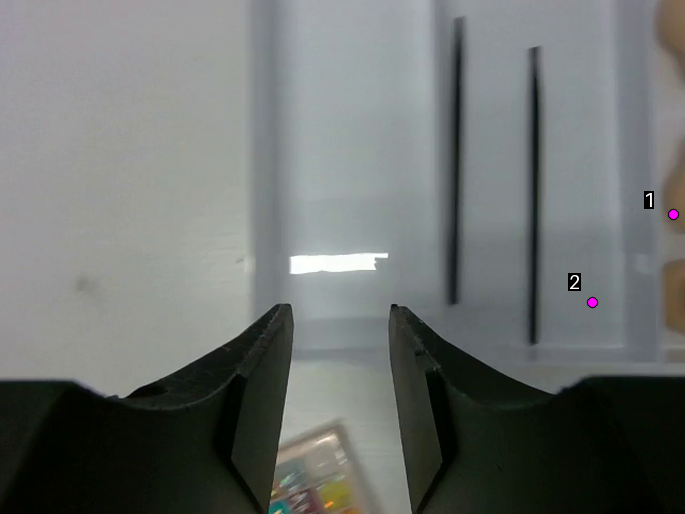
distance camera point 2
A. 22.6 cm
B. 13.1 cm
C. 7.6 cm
A
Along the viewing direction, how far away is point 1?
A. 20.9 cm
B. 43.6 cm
A
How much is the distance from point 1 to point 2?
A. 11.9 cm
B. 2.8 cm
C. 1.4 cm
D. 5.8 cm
D
